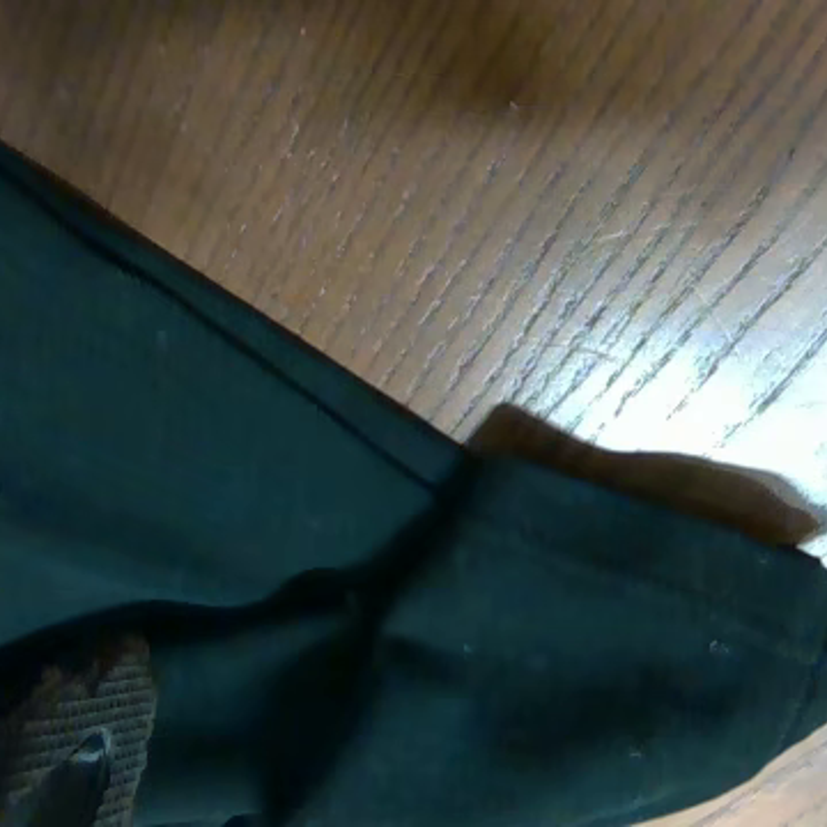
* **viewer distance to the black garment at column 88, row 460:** 16.7 centimeters
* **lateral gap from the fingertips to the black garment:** 9.6 centimeters left
